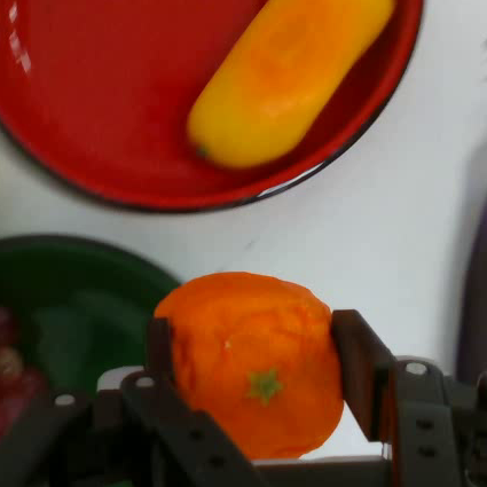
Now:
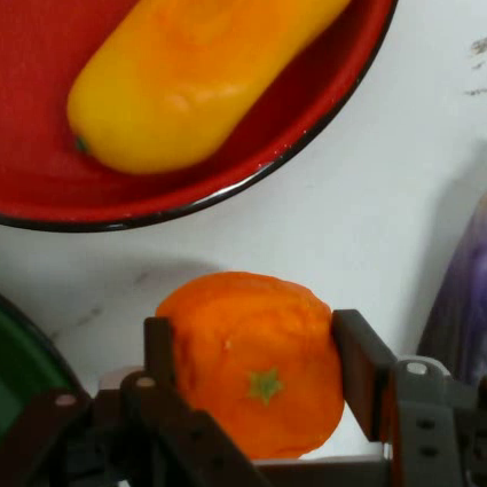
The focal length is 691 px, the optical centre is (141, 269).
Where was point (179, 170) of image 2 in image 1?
[272, 161]
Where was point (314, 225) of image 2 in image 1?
[377, 191]
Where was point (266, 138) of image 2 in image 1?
[334, 130]
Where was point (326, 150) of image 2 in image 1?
[379, 134]
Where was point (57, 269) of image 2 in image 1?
[187, 244]
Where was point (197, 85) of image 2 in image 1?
[283, 98]
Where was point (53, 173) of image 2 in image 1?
[177, 175]
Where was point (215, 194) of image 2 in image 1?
[302, 174]
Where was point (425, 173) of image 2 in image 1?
[458, 143]
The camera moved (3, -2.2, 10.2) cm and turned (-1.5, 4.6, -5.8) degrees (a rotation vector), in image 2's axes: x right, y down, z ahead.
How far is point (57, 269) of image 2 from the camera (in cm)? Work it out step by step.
Match in image 1: (187, 244)
Lens distortion: small
With the camera's turn undone = (187, 244) rotated by (1.5, -4.6, 5.8) degrees = (135, 228)
Disparity in x = 135 - 57 = 78 px
Pixels from centre = 135 - 141 = -6 px
Depth = (focal length * move right - pixels from centre * move ahead) / disparity = (691 * 3 - (-6) * 10.2) / 78 = (2073 - (-61.2)) / 78 = 2134.2 / 78 = 27.4 cm
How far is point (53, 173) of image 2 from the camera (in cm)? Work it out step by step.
Match in image 1: (177, 175)
Lens distortion: small
With the camera's turn undone = (177, 175) rotated by (1.5, -4.6, 5.8) degrees = (132, 158)
Disparity in x = 132 - 53 = 79 px
Pixels from centre = 132 - 141 = -9 px
Depth = (focal length * move right - pixels from centre * move ahead) / disparity = (691 * 3 - (-9) * 10.2) / 79 = (2073 - (-91.8)) / 79 = 2164.8 / 79 = 27.4 cm
